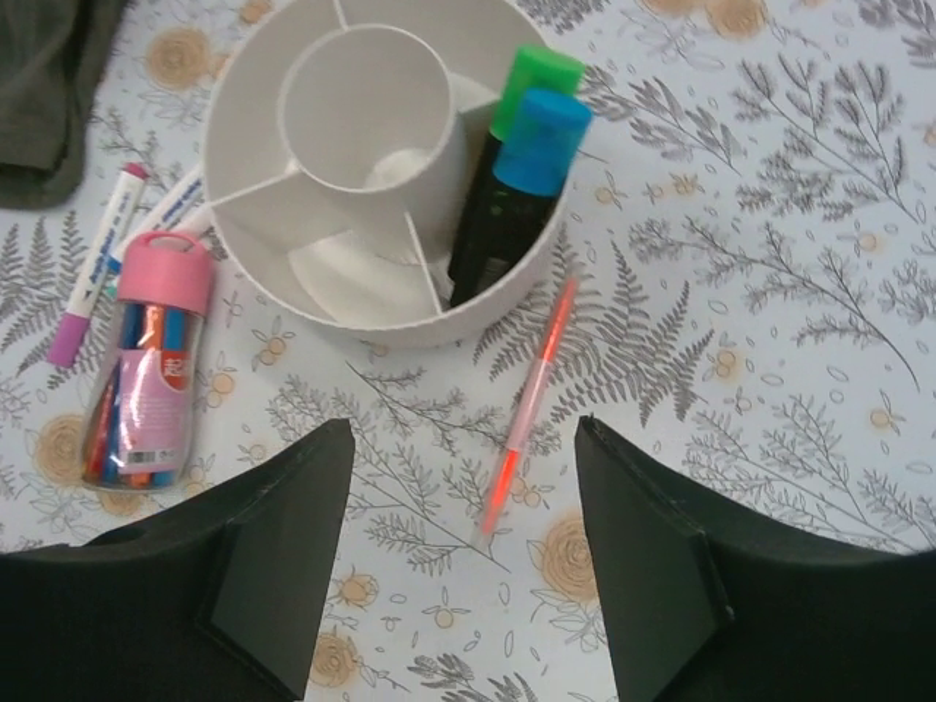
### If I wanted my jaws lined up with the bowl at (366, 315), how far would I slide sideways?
Left by 5.1 centimeters.

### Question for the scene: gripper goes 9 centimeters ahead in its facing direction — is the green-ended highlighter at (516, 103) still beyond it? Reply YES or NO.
YES.

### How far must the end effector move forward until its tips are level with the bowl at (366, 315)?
~12.1 centimeters.

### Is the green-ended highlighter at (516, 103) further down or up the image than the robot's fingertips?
Up.

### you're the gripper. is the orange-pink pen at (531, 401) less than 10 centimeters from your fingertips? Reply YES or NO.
NO.

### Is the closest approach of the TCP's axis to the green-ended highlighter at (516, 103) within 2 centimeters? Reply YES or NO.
NO.

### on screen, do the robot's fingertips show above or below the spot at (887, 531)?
Above.

